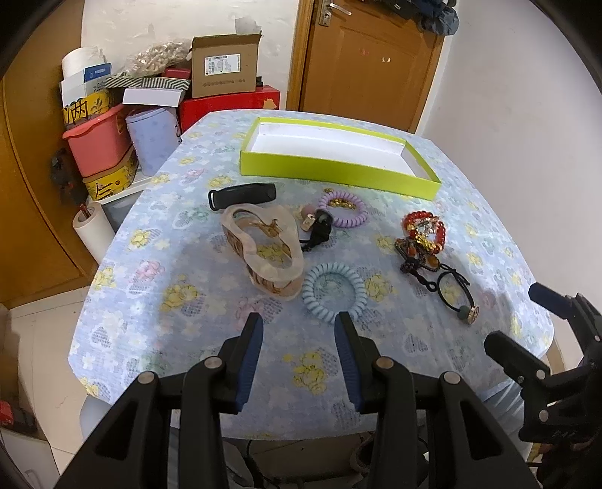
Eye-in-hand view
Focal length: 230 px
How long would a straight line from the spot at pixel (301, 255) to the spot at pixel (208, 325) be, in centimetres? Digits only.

8.3

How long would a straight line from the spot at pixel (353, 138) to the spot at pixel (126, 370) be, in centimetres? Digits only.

44.7

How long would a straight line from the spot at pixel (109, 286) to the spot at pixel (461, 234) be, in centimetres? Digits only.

41.0

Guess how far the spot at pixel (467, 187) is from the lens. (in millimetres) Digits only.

364

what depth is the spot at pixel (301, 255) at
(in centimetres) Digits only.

16.0

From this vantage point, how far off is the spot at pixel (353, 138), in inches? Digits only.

14.5

